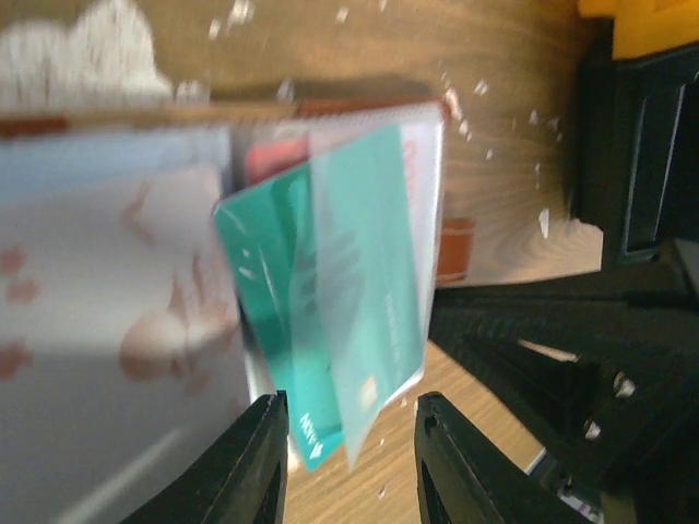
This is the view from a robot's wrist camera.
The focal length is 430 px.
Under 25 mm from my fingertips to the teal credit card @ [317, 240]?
No.
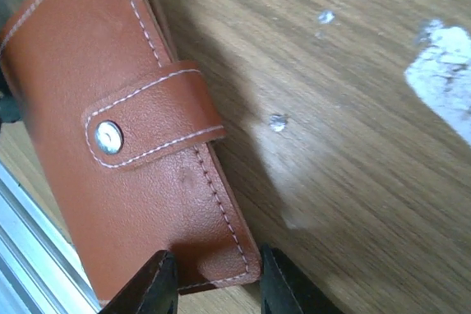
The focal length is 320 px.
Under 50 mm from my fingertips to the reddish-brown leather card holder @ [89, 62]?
No.
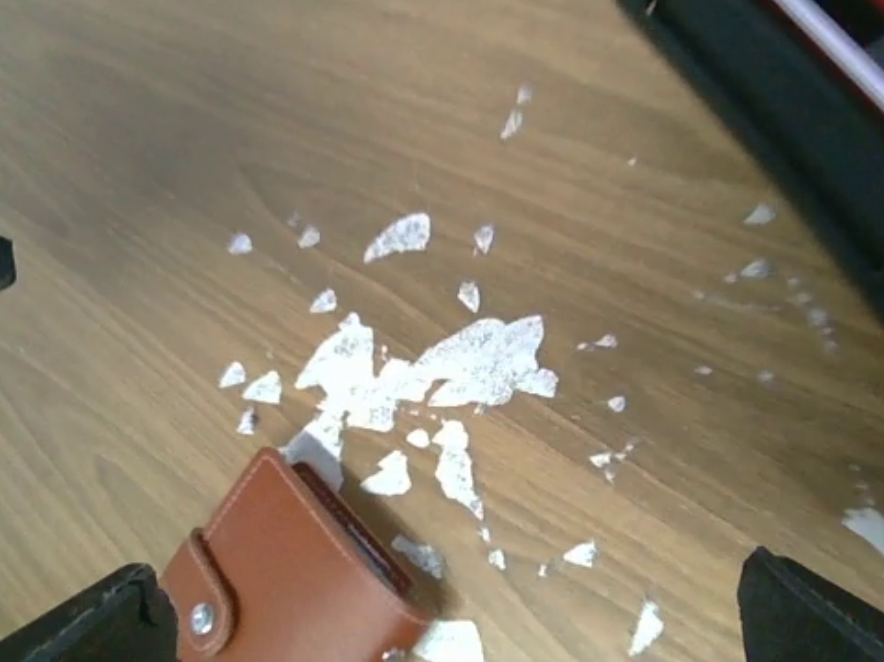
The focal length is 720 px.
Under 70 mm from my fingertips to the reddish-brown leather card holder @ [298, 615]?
No.
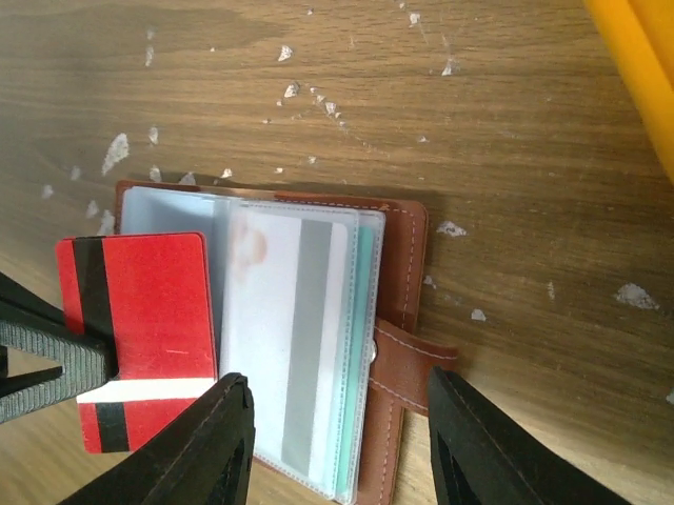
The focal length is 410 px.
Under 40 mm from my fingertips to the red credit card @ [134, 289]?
No.
